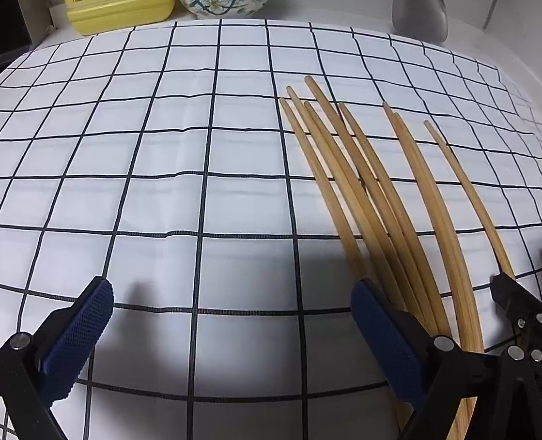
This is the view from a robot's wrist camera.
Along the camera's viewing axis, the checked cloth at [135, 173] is 16.2 centimeters out.
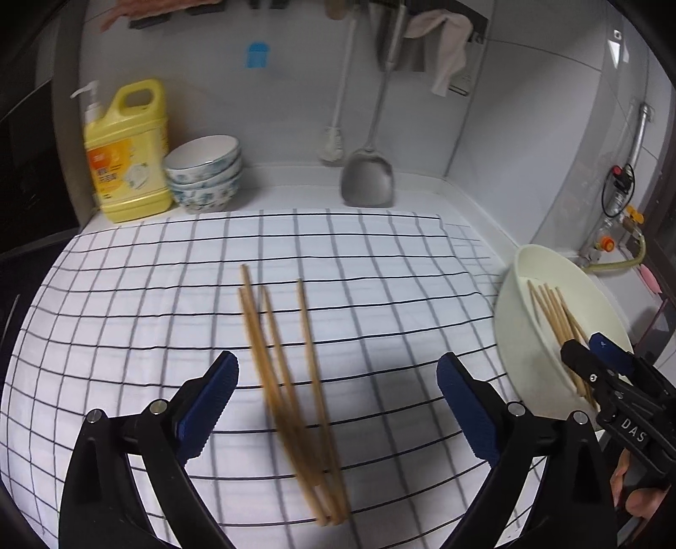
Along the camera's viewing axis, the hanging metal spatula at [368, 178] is 38.6 centimeters out.
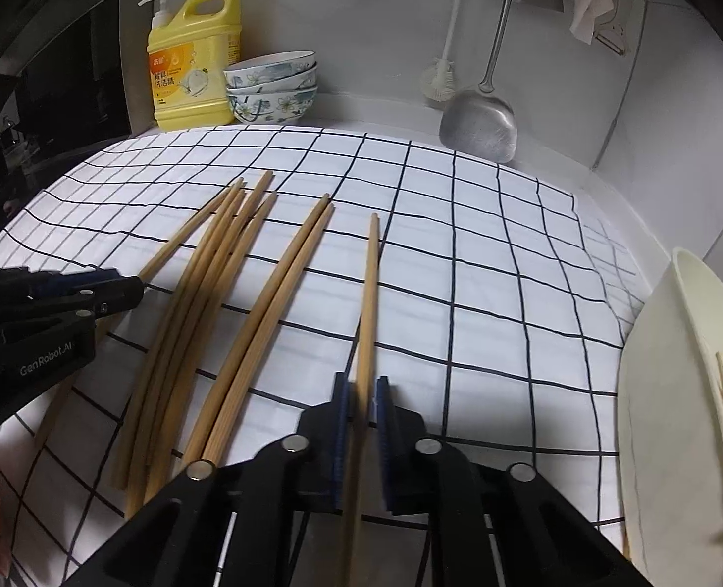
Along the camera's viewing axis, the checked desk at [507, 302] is 17.3 centimeters out.
